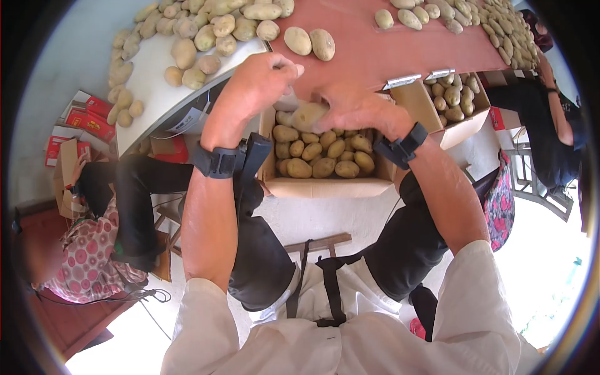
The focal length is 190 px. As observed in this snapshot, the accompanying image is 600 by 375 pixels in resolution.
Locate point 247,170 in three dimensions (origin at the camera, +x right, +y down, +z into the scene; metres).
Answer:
(-0.069, -0.024, 0.242)

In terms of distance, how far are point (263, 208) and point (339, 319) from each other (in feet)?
1.914

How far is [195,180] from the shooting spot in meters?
0.198

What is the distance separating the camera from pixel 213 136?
0.177 meters

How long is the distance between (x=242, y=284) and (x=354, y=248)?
58.9 cm

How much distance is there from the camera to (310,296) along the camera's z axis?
36.9 cm

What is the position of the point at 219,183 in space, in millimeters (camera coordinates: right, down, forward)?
(-94, -8, 209)

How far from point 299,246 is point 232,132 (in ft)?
2.198

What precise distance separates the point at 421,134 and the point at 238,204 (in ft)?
0.914

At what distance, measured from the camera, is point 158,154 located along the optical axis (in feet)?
1.886

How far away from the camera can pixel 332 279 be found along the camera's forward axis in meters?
0.392

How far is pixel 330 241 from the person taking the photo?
2.606 ft

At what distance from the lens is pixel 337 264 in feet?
1.456

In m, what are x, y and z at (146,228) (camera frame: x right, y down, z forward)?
(-0.580, 0.143, 0.537)

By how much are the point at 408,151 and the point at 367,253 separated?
0.283 meters

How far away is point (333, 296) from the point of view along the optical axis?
35.6 cm

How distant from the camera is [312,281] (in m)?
0.428
